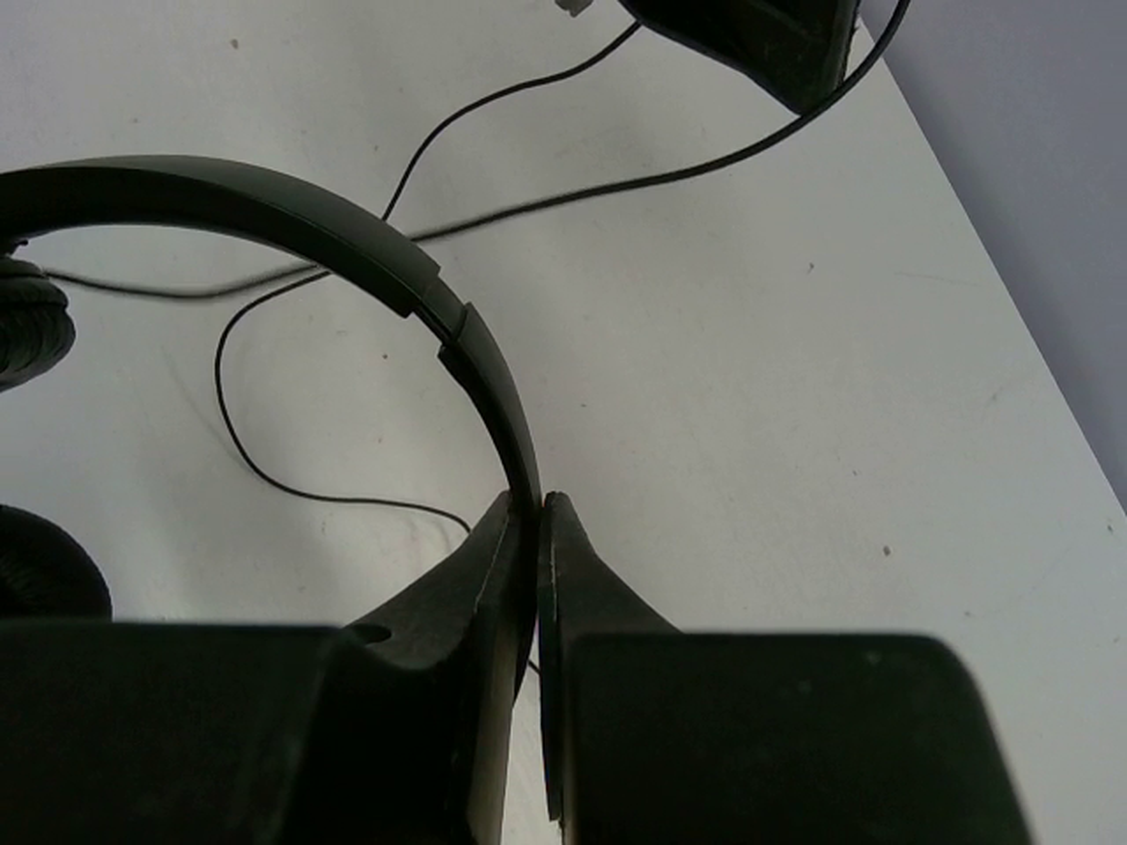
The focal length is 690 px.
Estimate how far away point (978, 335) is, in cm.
52.8
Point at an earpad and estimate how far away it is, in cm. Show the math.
Pixel: (37, 330)
Edges: (37, 268), (37, 374)
Apparent size = 374 - 268 = 106 px
Actual size ≈ 2.0 cm
Depth = focal length × actual size / apparent size = 690 × 2.0 / 106 = 13.0 cm
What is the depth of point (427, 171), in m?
0.439
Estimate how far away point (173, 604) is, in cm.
34.4
